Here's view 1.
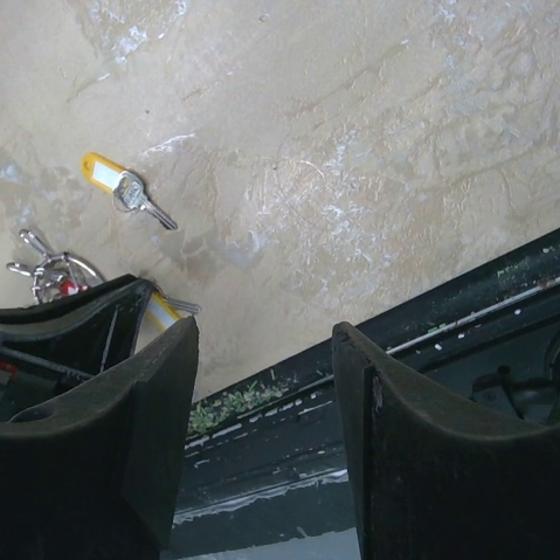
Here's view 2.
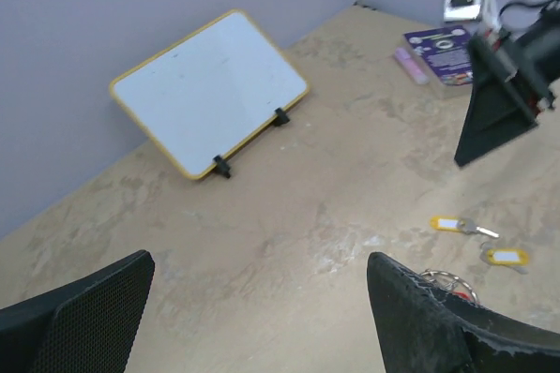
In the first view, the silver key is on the left.
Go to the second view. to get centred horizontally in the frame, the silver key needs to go left.
